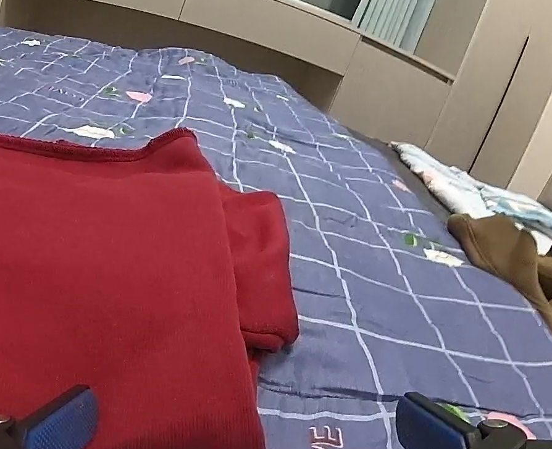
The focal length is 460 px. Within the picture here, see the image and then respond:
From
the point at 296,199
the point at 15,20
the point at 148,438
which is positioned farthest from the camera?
the point at 15,20

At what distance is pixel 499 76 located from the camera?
6.231 feet

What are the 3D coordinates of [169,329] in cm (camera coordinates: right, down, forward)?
(-4.1, 4.0, 17.0)

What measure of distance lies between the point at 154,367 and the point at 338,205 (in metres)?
0.328

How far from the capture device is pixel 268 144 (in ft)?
1.968

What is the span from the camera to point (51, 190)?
0.783 feet

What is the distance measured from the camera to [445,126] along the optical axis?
1.970m

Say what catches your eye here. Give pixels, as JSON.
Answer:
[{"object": "light blue patterned cloth", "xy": [476, 193]}]

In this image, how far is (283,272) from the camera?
0.736 ft

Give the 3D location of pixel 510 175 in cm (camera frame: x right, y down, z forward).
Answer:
(118.7, -27.7, 213.4)

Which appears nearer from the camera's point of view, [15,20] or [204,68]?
[204,68]

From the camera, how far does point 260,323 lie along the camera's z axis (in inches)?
7.60

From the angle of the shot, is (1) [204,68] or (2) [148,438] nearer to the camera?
(2) [148,438]

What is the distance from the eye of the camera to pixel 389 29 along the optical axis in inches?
85.75

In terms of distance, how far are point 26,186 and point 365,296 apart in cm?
21.8

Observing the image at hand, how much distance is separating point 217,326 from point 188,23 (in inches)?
69.50

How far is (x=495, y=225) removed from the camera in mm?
490

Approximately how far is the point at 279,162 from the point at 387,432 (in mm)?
376
